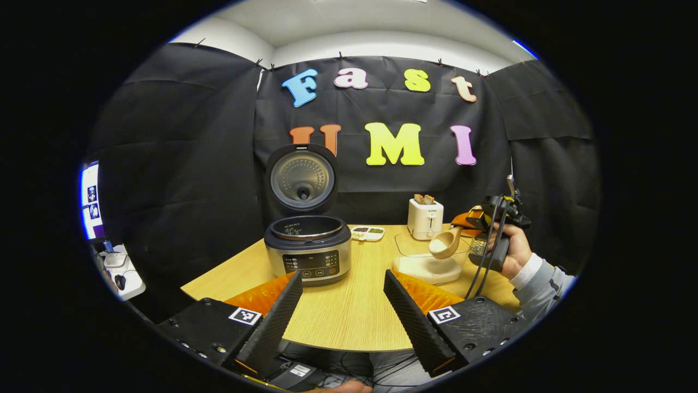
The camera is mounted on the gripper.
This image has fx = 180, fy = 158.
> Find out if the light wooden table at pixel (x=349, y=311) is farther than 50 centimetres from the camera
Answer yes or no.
No
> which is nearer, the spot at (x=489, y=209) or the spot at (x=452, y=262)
Comparing how far the spot at (x=489, y=209) and the spot at (x=452, y=262) are from the camera, the nearer is the spot at (x=489, y=209).
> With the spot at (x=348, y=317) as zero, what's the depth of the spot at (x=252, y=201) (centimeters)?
Compared with the spot at (x=348, y=317), the spot at (x=252, y=201) is farther from the lens by 72.0 centimetres.
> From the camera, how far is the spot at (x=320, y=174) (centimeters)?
The distance between the camera and the spot at (x=320, y=174) comes out to 52.9 centimetres.
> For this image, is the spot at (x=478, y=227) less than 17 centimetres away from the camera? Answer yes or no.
No
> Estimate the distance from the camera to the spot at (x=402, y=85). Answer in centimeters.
The camera sees the spot at (x=402, y=85) at a depth of 90.9 centimetres.
